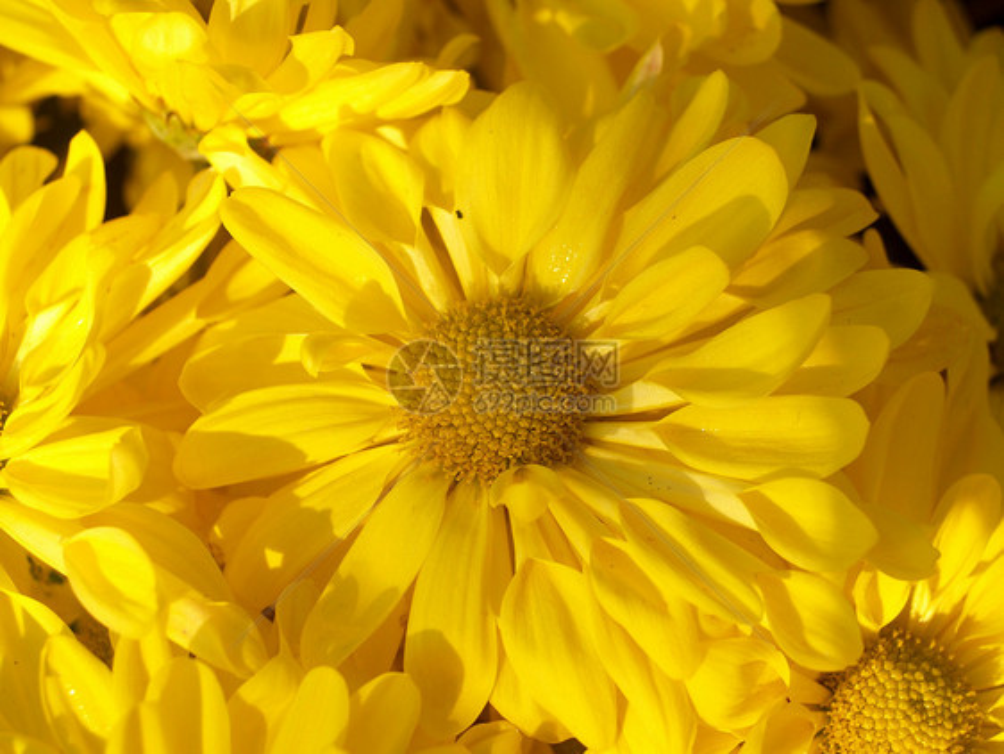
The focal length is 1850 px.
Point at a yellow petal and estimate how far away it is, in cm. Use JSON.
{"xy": [456, 617], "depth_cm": 15.6}
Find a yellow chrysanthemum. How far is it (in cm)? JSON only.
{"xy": [558, 427], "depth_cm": 16.3}
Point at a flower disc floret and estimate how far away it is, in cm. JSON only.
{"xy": [502, 392], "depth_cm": 16.2}
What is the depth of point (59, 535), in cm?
15.3
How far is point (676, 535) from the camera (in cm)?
15.1
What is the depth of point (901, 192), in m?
0.186
